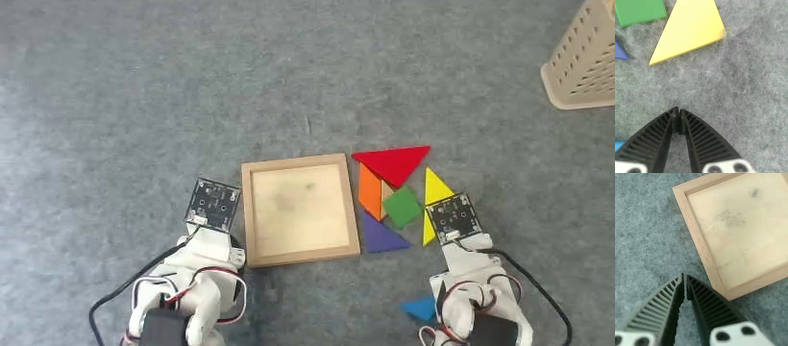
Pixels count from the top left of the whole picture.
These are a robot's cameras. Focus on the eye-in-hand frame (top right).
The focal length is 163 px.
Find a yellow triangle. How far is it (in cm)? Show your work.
Position in the image: (692, 29)
Edge pixels: (673, 8), (688, 51)
Size in the image = √((688 − 673)² + (51 − 8)²) = 46 px
Actual size ≈ 3.6 cm
Distance from the camera = focal length × actual size / size in the image = 163 × 3.6 / 46 = 12.8 cm
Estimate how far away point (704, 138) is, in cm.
9.6
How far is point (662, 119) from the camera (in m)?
0.11
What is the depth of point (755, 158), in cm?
15.3
